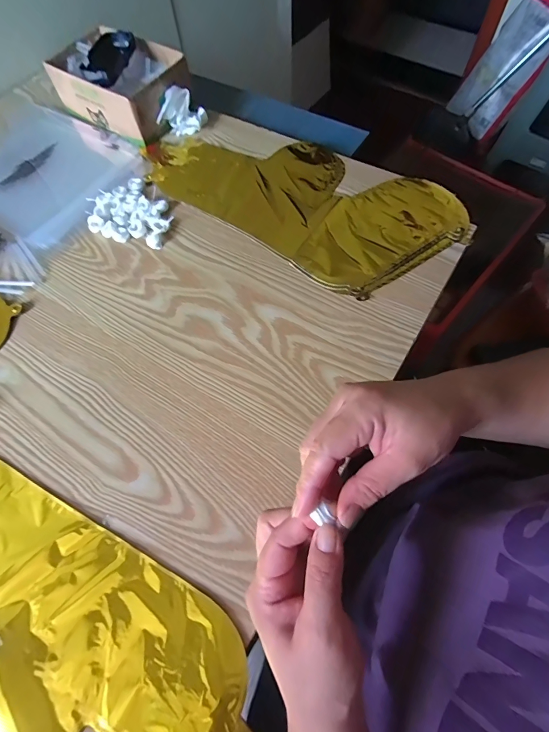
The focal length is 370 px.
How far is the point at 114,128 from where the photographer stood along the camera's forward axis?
1.888 feet

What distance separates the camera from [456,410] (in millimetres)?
236

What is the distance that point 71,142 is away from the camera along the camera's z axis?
58.6 cm

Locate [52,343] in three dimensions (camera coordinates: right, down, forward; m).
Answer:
(-0.255, -0.026, 0.423)

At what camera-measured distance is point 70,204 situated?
524 millimetres

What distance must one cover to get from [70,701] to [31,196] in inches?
23.39

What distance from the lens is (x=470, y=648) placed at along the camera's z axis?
0.223 m

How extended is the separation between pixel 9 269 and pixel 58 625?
1.340 ft

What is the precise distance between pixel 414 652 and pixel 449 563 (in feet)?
0.221

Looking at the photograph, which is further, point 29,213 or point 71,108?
point 71,108

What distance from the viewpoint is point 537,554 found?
0.217 m

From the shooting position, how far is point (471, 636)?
228 mm

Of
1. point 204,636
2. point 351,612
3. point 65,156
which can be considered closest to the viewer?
point 204,636

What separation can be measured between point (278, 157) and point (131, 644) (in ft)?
1.967

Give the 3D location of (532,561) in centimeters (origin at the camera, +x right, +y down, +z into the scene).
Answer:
(15.2, 11.5, 21.7)

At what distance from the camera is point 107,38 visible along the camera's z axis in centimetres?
57.1

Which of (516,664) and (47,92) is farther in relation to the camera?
(47,92)

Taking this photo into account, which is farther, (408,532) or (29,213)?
(29,213)

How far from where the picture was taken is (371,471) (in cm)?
22.6

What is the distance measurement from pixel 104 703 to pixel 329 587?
0.216 metres

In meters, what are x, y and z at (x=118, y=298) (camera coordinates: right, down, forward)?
(-0.189, -0.082, 0.447)

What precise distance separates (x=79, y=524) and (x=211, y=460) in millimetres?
128

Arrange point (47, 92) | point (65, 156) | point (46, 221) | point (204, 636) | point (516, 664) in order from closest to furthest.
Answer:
1. point (516, 664)
2. point (204, 636)
3. point (46, 221)
4. point (65, 156)
5. point (47, 92)
